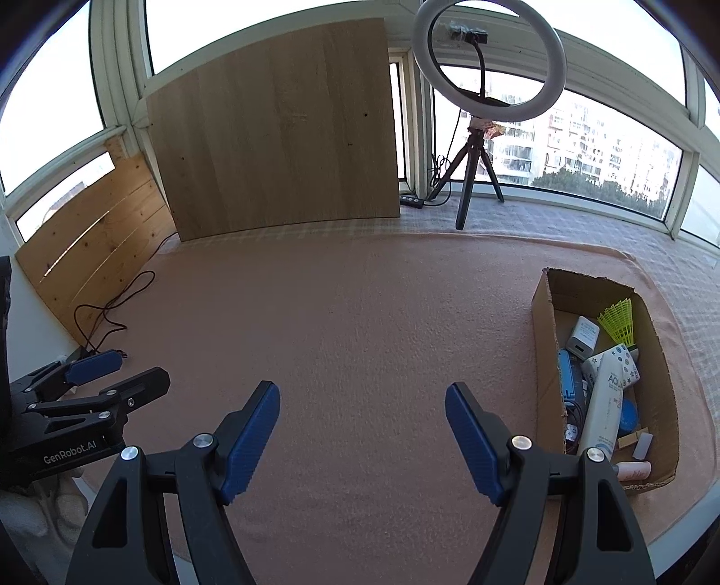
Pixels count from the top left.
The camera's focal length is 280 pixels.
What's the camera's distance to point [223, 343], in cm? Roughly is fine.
35 cm
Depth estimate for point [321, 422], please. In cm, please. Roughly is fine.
26 cm
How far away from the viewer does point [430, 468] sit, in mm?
219 mm
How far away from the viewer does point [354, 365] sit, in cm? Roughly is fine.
30 cm
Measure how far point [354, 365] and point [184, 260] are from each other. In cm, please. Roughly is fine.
48 cm
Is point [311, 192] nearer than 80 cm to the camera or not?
yes
